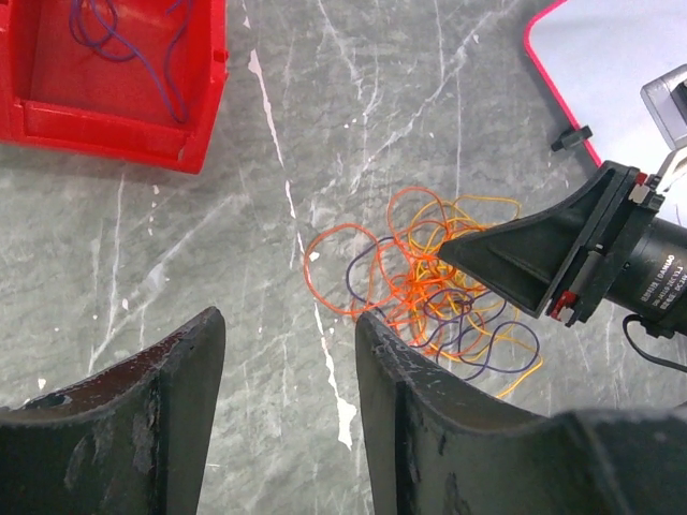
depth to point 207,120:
11.3 inches
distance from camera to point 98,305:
11.4 inches
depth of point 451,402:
3.0 inches
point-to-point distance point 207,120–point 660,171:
10.2 inches
